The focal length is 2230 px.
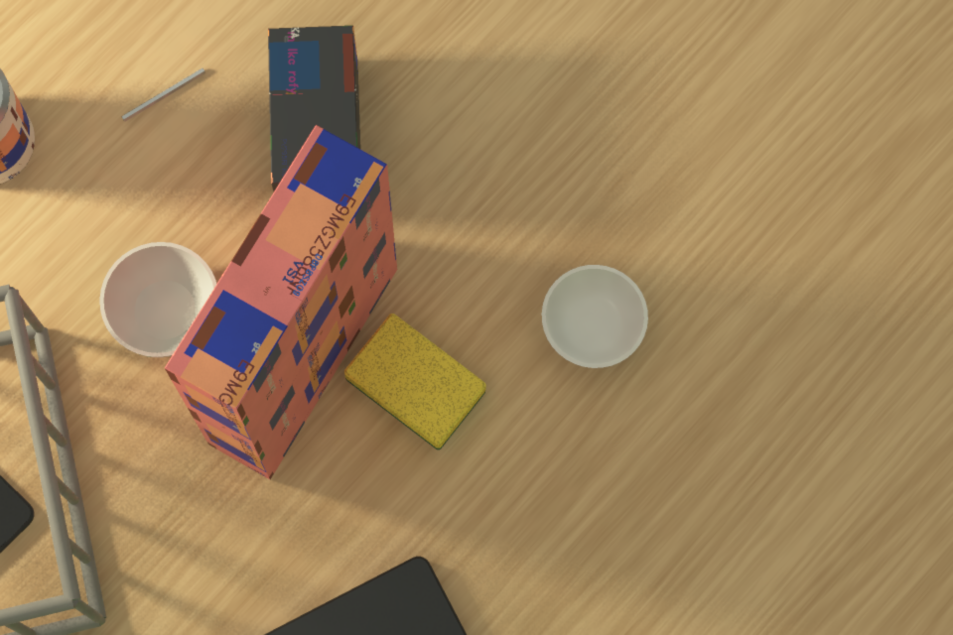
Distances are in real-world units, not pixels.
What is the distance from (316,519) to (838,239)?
0.46 m

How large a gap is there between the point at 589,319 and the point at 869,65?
0.31 meters

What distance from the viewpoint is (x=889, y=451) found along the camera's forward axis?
66.48 inches

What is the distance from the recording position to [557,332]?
169.7cm

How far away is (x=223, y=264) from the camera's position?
1719 millimetres

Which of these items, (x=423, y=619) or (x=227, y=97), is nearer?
(x=423, y=619)

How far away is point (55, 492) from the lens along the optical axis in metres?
1.55

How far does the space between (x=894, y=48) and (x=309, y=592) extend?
627mm

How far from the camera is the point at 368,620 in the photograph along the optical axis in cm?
164.2

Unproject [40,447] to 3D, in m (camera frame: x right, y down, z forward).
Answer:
(-0.303, 0.091, 1.553)

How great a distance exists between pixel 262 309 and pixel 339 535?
0.29 metres

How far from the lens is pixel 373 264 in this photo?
161.0 centimetres

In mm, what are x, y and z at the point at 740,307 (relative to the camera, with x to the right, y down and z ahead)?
(202, -8, 1715)

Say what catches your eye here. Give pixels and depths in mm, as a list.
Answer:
- box (311, 89): 1672 mm

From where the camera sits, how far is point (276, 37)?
1682 millimetres

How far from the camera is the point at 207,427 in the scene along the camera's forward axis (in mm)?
1587
